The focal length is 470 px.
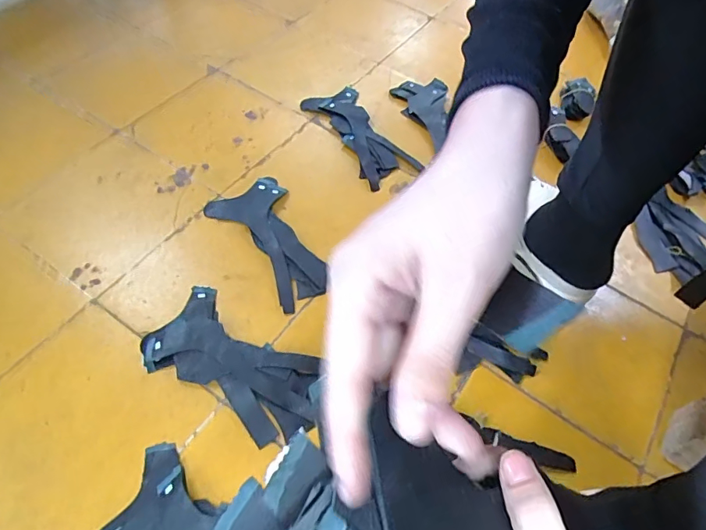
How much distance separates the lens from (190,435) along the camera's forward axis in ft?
1.595

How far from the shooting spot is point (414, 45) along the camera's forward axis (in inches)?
34.23

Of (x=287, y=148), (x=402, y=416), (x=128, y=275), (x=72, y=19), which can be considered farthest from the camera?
(x=72, y=19)

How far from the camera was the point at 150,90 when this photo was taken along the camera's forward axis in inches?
31.82

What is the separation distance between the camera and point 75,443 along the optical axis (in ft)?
1.580

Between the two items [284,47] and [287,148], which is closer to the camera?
[287,148]

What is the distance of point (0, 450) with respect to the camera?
0.475 m

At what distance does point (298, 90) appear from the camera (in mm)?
769

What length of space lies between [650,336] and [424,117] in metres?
0.447

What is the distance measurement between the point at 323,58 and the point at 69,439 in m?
0.689

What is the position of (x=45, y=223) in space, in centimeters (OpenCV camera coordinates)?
(-38.4, -5.3, 60.7)

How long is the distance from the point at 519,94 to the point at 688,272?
57.1cm

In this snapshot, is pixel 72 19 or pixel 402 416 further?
pixel 72 19

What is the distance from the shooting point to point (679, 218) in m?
0.658

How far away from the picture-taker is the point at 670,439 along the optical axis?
1.583ft

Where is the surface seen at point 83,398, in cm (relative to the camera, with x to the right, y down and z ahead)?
(-27.5, 13.6, 50.1)

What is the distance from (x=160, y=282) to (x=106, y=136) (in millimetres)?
275

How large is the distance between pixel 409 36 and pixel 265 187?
0.465 metres

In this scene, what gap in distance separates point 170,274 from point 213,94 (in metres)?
0.320

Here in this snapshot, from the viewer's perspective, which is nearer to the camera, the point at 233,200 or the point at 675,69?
the point at 675,69

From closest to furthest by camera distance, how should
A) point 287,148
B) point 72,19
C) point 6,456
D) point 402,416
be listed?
point 402,416 → point 6,456 → point 287,148 → point 72,19

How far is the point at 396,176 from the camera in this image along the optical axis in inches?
26.60

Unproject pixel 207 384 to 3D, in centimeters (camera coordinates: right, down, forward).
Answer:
(-15.2, 12.5, 50.9)
